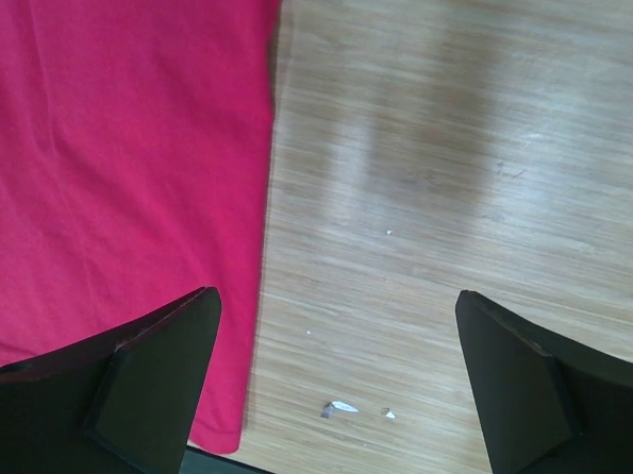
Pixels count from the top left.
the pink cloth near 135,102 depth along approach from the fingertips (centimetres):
9.9
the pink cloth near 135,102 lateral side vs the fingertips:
left
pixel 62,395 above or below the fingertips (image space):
below
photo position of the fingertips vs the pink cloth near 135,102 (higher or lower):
lower
